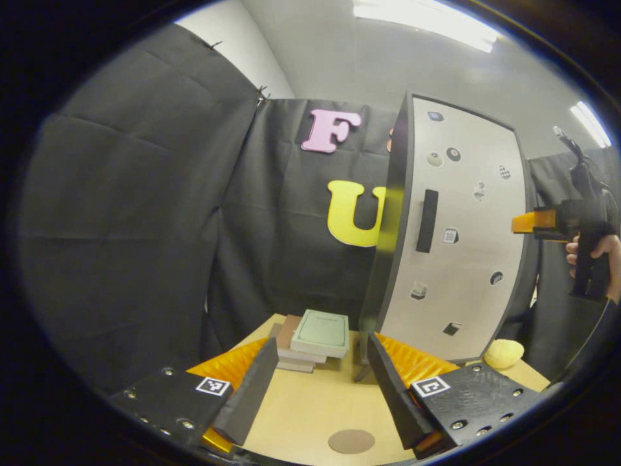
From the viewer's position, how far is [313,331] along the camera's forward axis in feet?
1.962

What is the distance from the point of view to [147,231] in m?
0.586

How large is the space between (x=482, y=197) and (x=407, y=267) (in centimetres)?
27.9

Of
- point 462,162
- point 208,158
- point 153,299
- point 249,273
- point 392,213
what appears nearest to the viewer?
point 462,162

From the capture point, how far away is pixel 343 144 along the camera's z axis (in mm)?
983

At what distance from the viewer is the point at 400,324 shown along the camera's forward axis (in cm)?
39.4

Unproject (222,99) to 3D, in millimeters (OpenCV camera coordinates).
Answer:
(-465, -775, 774)

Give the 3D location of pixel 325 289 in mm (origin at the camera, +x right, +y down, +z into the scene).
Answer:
(65, 294, 911)

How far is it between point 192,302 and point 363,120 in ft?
4.548

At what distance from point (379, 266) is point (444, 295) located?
0.230 meters

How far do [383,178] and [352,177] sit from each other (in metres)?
0.152

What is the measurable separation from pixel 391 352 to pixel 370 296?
527 millimetres

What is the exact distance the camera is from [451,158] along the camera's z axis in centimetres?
37.5

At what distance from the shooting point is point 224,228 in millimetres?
942

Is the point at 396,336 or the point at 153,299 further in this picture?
the point at 153,299

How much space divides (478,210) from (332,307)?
77.0 centimetres

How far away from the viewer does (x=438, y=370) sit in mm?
73

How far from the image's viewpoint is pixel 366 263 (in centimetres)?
88.2

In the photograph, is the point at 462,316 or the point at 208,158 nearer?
the point at 462,316

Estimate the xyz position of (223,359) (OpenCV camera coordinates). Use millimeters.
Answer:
(-57, 91, 100)

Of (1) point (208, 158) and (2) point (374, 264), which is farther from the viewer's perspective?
(1) point (208, 158)

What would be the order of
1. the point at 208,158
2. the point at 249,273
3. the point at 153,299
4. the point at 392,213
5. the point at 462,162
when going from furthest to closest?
the point at 249,273 > the point at 208,158 > the point at 153,299 > the point at 392,213 > the point at 462,162

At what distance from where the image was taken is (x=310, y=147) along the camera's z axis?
99.3 centimetres
